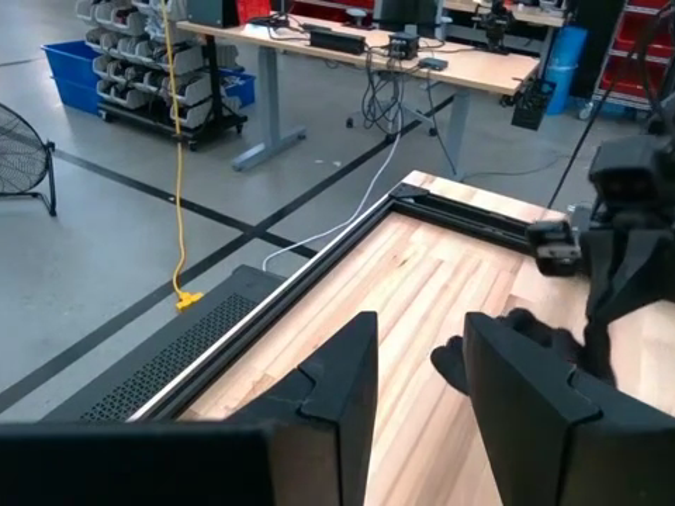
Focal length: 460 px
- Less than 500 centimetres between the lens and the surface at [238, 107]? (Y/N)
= Y.
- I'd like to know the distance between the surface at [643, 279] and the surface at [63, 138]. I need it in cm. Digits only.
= 358.1
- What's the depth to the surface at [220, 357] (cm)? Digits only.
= 53.4
